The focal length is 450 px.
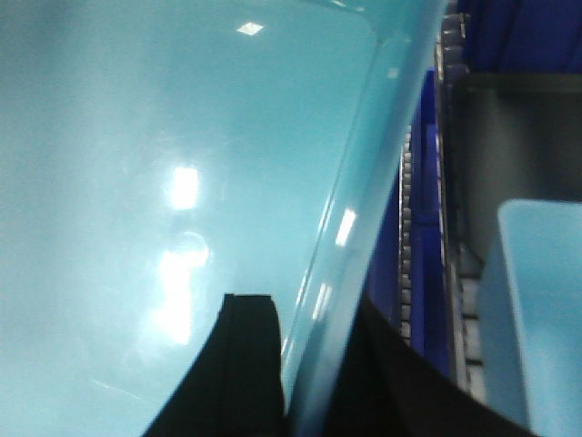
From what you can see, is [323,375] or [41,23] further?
[41,23]

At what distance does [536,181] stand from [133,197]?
0.37 m

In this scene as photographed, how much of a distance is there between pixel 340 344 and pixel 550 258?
10.90 inches

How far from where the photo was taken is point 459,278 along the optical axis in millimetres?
381

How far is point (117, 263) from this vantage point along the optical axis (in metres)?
0.19

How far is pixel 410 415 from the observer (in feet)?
0.21

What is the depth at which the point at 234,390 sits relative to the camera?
0.07m

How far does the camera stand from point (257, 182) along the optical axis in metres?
0.20

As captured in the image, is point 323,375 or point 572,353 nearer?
point 323,375

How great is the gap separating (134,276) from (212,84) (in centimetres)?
9.0

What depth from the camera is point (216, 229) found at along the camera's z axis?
0.630ft

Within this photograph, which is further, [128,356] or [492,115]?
[492,115]

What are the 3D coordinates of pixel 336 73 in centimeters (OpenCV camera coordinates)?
(2.1, -5.9, 20.2)

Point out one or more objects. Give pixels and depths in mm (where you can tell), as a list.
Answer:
- roller track (406, 273)
- light blue bin wall (136, 182): 194 mm

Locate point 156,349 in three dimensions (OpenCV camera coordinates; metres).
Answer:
(-0.057, 0.062, 0.193)

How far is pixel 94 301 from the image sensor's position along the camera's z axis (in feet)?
0.64

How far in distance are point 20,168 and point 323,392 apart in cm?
18.1

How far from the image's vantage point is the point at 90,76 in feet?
0.66
